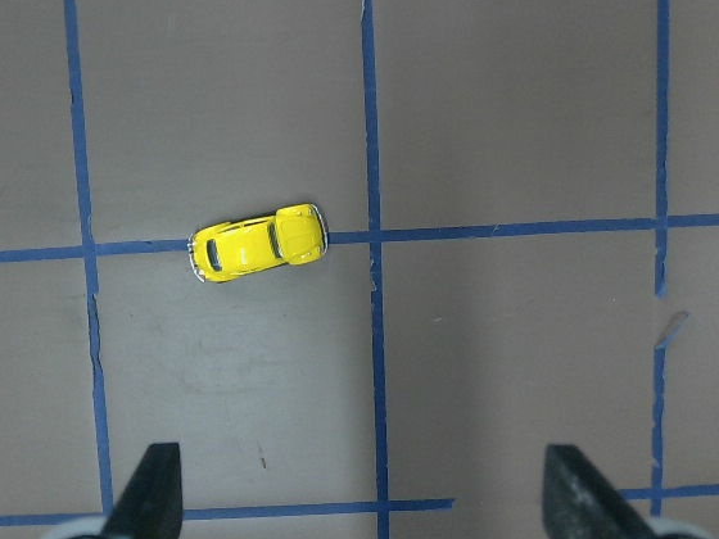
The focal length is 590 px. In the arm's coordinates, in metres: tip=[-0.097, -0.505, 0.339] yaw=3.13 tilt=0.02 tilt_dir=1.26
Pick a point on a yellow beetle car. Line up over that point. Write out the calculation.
Yellow beetle car: pixel (226, 252)
Where the gripper would land: (329, 261)
Offset right in the image ~ -0.083 m
Offset up in the image ~ 0.012 m
Image right, in the arm's axes = (cos(yaw), sin(yaw)) = (cos(3.13), sin(3.13)) = (-1.000, 0.012)
Image up, in the arm's axes = (-sin(yaw), cos(yaw)) = (-0.012, -1.000)
Move = offset right * image right + offset up * image up = -0.083 * (-1.000, 0.012) + 0.012 * (-0.012, -1.000) = (0.083, -0.013) m
Goal = tip + move = (-0.097, -0.505) + (0.083, -0.013) = (-0.014, -0.518) m
Length of the move = sqrt(0.083**2 + (-0.013)**2) = 0.084 m
Lined up before the move (within 0.02 m)? 0.084 >= 0.02, so no
